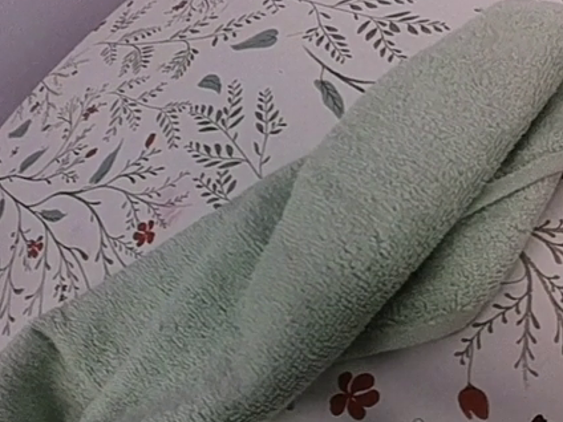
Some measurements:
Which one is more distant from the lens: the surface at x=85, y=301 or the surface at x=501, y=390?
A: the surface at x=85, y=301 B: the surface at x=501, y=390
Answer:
A: the surface at x=85, y=301
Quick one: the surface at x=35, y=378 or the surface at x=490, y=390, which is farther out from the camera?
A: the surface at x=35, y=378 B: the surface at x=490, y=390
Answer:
A: the surface at x=35, y=378
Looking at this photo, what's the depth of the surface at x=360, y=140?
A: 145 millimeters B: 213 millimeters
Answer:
A: 145 millimeters
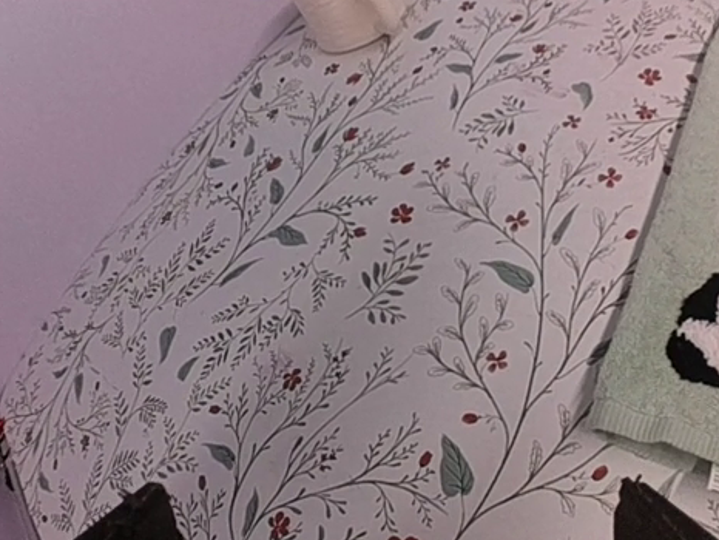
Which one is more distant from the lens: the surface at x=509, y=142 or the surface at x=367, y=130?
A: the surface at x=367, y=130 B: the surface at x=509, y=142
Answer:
A: the surface at x=367, y=130
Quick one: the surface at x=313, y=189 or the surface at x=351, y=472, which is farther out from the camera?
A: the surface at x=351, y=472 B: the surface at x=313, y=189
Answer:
B: the surface at x=313, y=189
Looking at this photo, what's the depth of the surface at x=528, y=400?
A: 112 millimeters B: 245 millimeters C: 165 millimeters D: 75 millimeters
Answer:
B: 245 millimeters
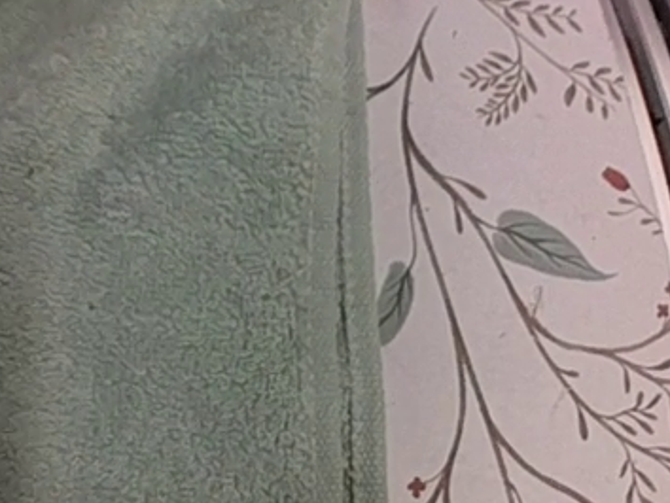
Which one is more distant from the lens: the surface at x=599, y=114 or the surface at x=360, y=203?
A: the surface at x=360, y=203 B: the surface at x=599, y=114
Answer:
B: the surface at x=599, y=114
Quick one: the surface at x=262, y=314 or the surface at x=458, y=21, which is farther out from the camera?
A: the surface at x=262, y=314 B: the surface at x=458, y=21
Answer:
B: the surface at x=458, y=21
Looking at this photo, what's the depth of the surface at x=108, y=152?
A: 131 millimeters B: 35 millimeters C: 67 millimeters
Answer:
A: 131 millimeters
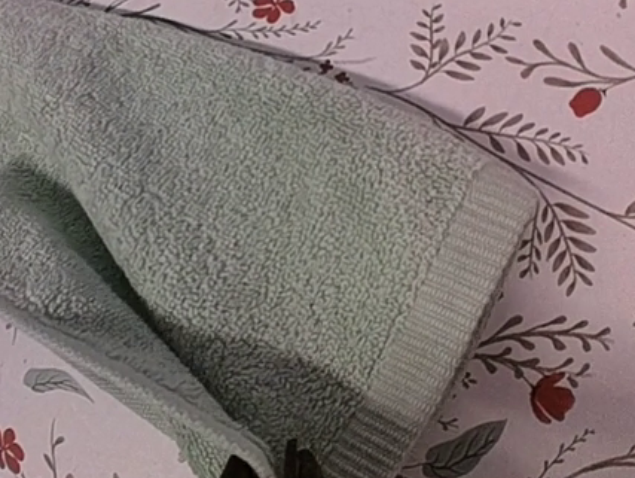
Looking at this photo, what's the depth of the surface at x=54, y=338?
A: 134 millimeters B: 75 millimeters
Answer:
A: 134 millimeters
